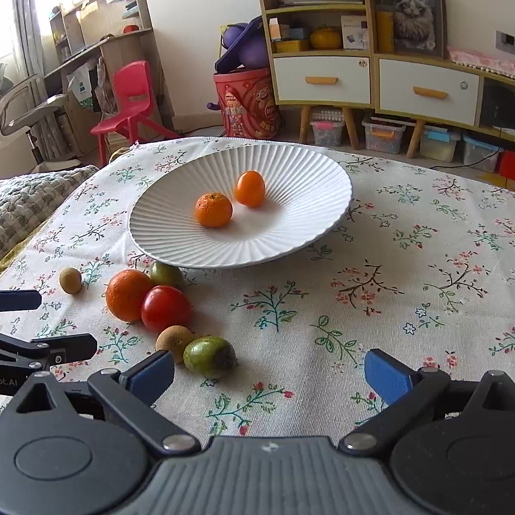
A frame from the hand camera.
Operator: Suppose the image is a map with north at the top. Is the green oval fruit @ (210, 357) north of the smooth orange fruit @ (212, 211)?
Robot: No
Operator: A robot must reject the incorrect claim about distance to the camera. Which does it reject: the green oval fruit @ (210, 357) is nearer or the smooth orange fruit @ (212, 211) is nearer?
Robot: The smooth orange fruit is nearer
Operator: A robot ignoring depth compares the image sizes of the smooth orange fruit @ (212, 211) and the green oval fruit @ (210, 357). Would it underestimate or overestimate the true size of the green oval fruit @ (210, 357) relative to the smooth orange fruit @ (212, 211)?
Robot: Overestimate
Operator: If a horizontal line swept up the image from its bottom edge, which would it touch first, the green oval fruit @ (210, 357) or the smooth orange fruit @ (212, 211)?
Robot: The green oval fruit
